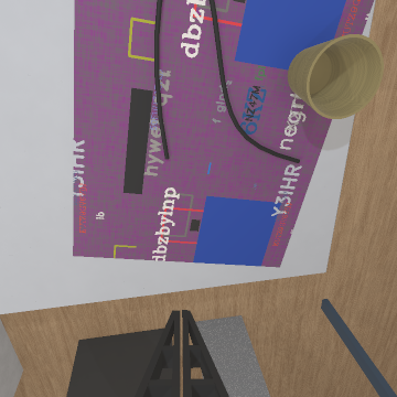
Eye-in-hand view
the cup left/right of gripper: right
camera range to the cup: 39.1 cm
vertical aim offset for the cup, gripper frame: 17.1 cm up
